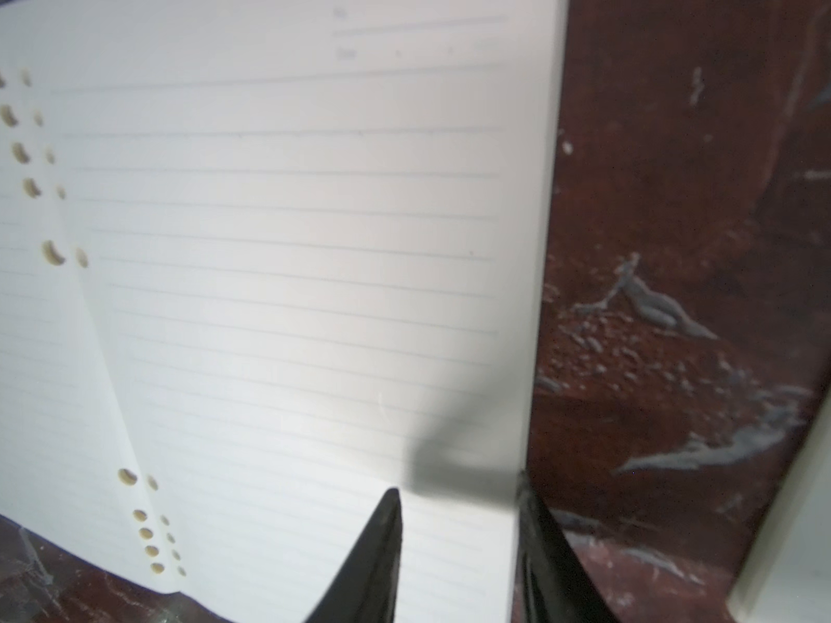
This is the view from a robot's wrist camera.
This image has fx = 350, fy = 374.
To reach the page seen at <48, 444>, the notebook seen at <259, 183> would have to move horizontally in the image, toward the left.
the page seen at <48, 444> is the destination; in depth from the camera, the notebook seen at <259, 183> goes farther
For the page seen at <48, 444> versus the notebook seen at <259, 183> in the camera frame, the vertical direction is down.
